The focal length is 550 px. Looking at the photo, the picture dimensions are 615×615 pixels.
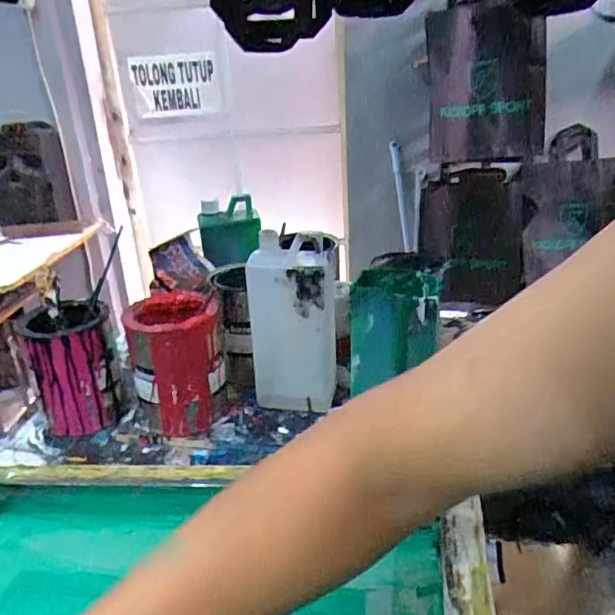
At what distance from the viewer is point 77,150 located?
196.0cm

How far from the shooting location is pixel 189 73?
200.2 cm

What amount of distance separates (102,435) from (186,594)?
0.421m

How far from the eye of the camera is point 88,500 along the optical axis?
50.5 cm

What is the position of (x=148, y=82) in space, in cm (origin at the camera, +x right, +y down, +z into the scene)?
(-57.2, -80.9, 196.4)

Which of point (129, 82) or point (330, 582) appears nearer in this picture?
point (330, 582)

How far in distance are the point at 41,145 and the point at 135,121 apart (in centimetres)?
35.7

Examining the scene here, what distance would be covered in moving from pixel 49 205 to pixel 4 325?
23.45 inches

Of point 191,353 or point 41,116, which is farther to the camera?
point 41,116

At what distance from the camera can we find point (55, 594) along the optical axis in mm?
449

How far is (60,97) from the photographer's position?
185.3cm

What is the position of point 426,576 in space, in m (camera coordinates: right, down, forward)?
(0.089, 0.201, 0.407)

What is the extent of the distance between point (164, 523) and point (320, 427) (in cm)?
22.1

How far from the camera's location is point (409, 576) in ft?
1.355

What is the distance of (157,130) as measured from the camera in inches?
82.75

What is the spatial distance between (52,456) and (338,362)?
35.8cm

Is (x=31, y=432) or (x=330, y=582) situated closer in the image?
(x=330, y=582)

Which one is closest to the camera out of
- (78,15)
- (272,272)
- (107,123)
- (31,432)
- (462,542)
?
(462,542)

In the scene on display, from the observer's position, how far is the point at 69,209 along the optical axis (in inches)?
79.12

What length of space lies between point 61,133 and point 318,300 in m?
1.670

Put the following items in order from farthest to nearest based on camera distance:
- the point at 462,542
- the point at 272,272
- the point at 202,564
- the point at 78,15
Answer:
the point at 78,15, the point at 272,272, the point at 462,542, the point at 202,564

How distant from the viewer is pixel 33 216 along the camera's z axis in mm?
1986

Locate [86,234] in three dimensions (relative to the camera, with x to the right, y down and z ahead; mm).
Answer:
(-800, -264, 1981)
